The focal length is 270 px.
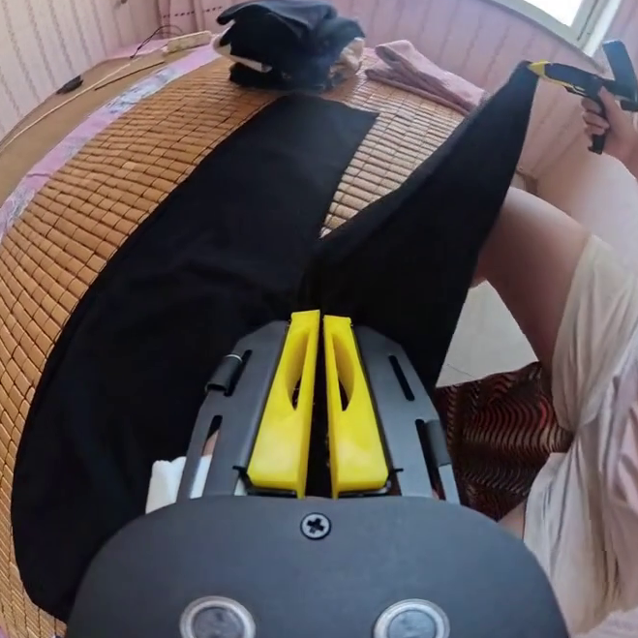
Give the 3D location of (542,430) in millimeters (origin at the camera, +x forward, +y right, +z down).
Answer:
(344, 374, 190)

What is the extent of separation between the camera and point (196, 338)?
347mm

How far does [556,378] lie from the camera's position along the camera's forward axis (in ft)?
1.11

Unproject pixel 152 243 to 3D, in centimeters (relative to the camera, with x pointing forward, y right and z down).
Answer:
(40.6, -28.4, -12.7)

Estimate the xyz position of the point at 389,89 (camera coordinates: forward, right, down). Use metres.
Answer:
(0.662, 0.220, -0.724)

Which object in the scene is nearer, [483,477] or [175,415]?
[175,415]

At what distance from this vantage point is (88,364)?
1.078ft

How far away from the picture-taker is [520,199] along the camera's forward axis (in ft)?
1.34

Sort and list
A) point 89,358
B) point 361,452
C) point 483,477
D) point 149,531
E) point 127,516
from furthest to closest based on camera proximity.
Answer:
1. point 483,477
2. point 89,358
3. point 127,516
4. point 361,452
5. point 149,531

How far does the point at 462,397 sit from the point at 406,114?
76.1 cm

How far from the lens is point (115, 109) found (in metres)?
0.61

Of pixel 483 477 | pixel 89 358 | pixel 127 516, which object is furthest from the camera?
pixel 483 477

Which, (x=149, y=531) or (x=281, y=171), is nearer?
(x=149, y=531)

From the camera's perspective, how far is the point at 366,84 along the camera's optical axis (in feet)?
2.18

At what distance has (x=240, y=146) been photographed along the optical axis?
499mm

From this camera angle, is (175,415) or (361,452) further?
(175,415)

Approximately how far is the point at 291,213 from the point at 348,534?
43.7cm

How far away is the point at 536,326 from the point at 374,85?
833 mm

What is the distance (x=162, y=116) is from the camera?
571mm

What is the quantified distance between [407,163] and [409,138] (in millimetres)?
109

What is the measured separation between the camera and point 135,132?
545mm

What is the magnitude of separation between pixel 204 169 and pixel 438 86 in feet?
2.50

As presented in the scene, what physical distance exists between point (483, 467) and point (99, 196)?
1.01 meters
